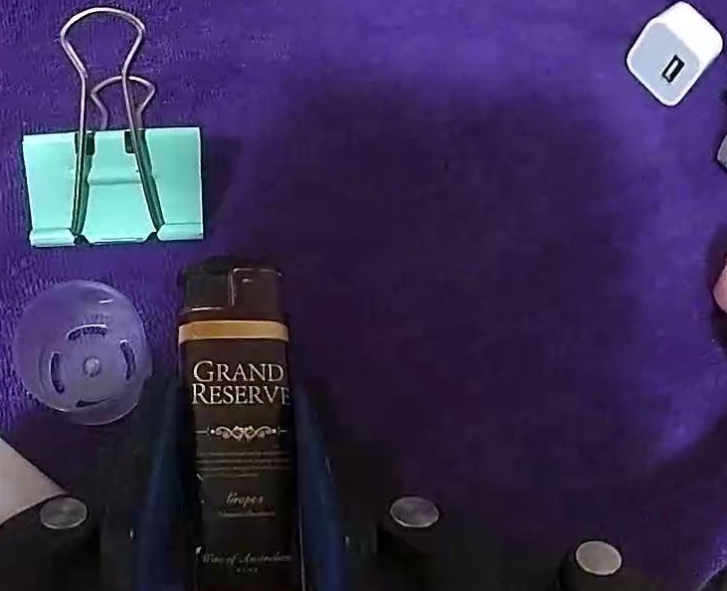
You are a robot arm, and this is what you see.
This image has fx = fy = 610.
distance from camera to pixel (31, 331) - 12 centimeters
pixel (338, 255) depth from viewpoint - 15 centimeters
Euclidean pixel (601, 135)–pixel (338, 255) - 10 centimeters
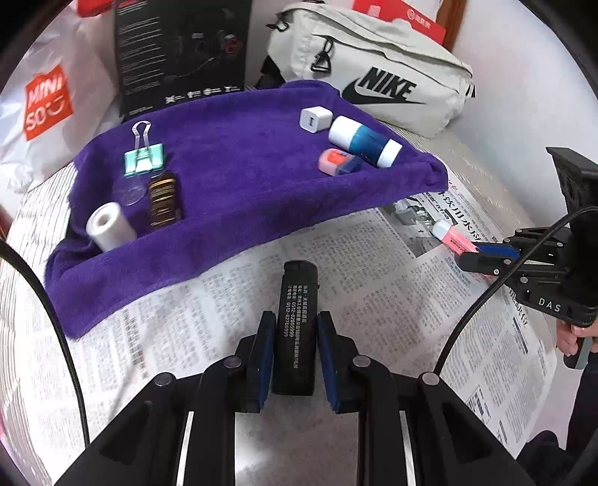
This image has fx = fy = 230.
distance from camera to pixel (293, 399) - 11 centimeters
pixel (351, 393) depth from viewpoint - 7 centimeters
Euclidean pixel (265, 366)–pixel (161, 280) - 9 centimeters
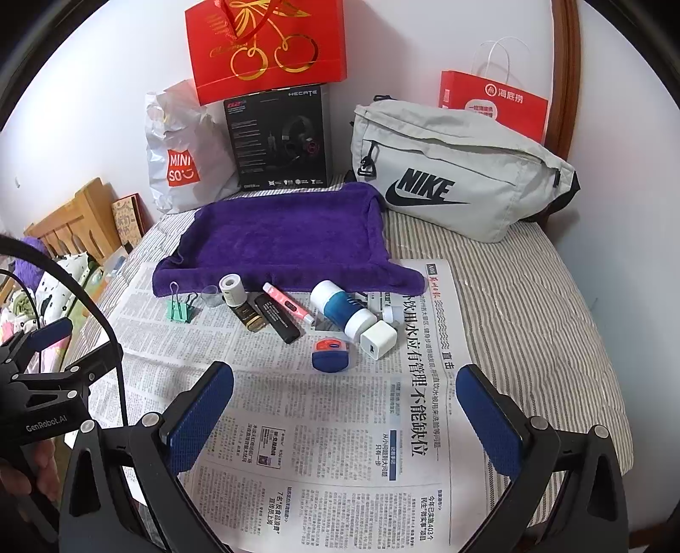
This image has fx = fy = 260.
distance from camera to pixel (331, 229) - 43 centimeters
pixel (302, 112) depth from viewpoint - 42 centimeters
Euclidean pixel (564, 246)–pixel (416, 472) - 64 centimeters
